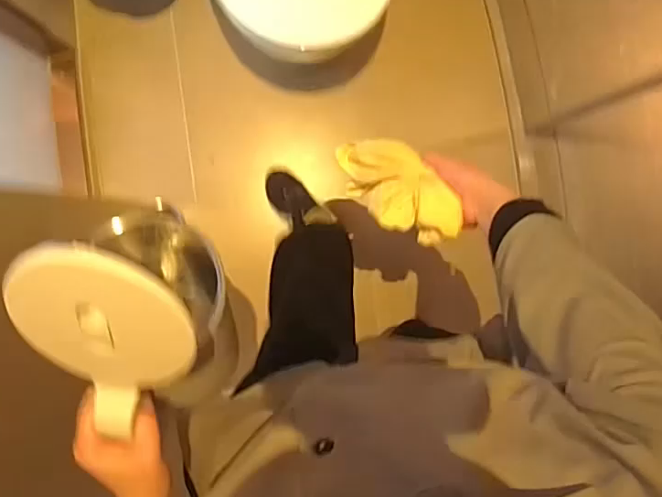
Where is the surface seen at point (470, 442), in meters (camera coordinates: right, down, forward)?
(0.072, 0.094, 0.263)

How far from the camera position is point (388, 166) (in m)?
0.68

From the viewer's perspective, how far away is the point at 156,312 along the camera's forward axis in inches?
12.42

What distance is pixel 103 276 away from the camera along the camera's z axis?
0.30 meters

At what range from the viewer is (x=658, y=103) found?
128.9 cm

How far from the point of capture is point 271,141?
4.271 feet

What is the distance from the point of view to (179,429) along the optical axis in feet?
1.98

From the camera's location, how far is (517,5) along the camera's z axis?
4.198 ft

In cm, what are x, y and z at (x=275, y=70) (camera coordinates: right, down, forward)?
(-12.1, -42.1, 127.6)

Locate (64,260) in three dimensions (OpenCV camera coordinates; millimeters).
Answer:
(-150, 6, 294)

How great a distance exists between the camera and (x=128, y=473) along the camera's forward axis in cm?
38.0

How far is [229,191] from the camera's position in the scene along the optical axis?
4.242ft
